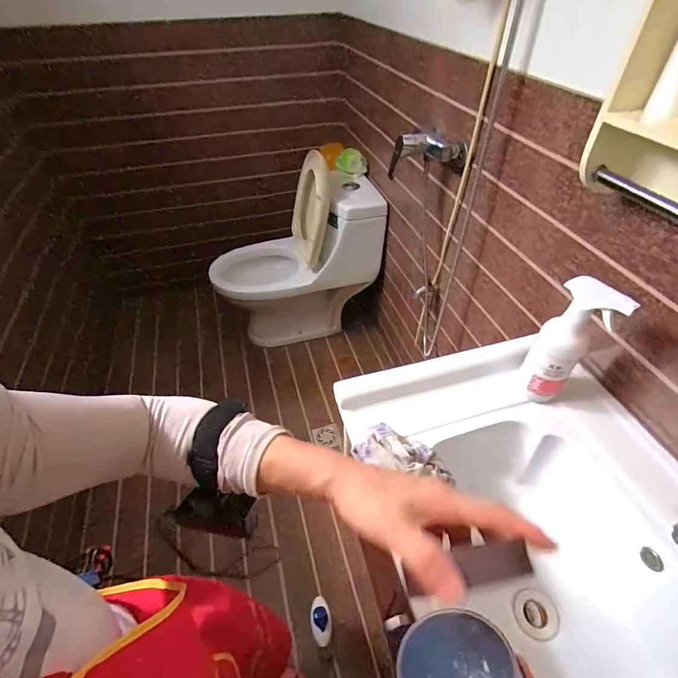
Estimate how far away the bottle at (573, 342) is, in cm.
60.2
